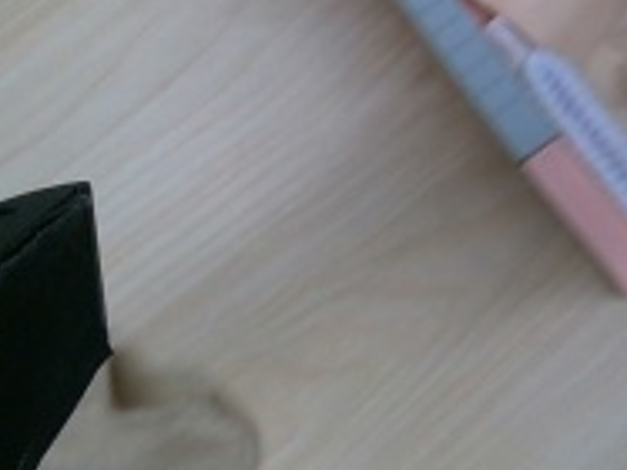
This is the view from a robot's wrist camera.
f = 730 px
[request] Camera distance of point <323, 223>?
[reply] ~9.9 in
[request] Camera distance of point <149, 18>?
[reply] ~10.4 in
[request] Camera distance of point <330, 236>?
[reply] ~9.8 in
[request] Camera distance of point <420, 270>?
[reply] ~9.6 in
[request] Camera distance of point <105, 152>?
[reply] ~10.3 in
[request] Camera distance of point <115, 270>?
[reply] ~10.2 in
